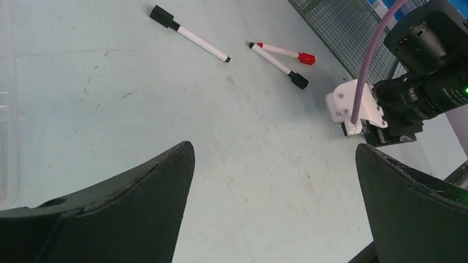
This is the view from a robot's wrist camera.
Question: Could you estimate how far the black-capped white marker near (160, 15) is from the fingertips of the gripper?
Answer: 9.9 in

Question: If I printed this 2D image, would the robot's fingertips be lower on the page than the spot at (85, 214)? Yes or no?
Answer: No

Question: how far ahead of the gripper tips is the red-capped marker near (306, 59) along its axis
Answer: 10.8 in

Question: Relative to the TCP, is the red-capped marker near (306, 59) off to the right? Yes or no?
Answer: Yes

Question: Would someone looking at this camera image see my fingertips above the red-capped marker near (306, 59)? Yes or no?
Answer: No

